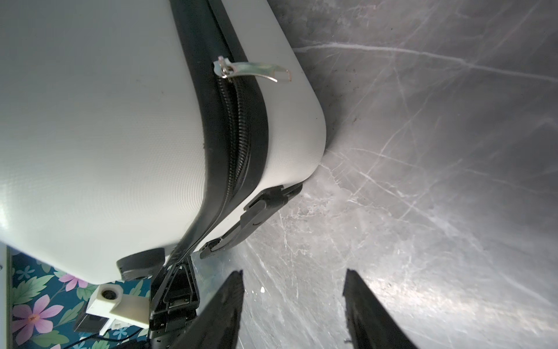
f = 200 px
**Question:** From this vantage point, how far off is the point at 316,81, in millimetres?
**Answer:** 212 mm from the camera.

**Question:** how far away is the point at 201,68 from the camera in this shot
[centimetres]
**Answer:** It's about 10.3 cm away.

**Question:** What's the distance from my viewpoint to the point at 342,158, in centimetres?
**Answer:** Depth: 19.3 cm.

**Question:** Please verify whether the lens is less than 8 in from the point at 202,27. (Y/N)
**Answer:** Y.

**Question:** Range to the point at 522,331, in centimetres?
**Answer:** That's 11.2 cm.

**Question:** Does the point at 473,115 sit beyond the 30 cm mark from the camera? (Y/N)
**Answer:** N.

